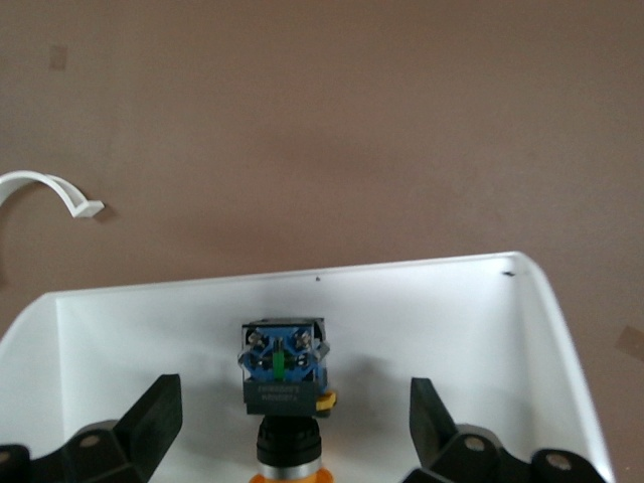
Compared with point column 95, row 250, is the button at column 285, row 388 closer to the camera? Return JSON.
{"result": true}
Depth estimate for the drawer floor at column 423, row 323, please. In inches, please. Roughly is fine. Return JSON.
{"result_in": 8}
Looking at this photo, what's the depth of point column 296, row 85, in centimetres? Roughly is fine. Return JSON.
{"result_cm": 42}
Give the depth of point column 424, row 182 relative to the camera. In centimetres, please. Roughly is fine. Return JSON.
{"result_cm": 39}
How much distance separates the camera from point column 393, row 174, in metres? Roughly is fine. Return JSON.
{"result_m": 0.40}
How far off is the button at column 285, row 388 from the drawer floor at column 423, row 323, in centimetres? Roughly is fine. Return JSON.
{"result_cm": 7}
